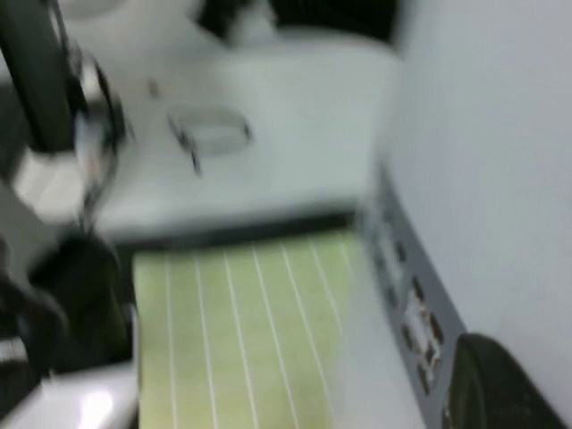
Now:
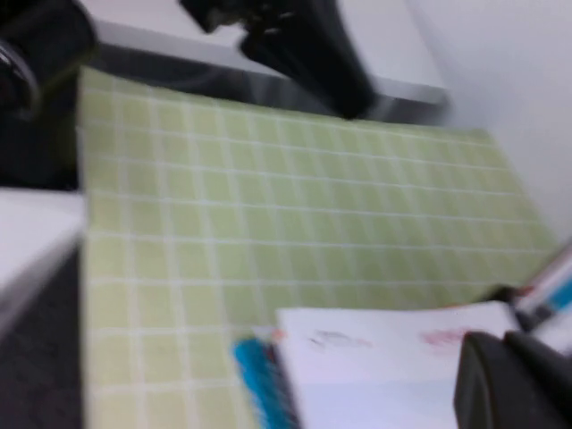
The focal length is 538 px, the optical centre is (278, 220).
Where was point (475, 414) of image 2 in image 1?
on the gripper
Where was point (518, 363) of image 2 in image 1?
on the gripper
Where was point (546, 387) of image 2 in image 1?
on the gripper
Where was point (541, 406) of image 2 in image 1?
on the gripper
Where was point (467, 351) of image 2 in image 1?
on the gripper
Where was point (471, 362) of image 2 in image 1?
on the gripper
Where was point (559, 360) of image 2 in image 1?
on the gripper
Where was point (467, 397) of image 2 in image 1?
on the gripper
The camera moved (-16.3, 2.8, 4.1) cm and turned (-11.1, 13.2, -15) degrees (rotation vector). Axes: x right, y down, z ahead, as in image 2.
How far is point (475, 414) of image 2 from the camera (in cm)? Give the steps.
In image 1: it moves with the camera, so can't triangulate
Depth by eye ~ 10.2 cm
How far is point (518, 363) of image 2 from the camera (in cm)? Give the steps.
In image 1: it moves with the camera, so can't triangulate
Depth by eye ~ 9.8 cm
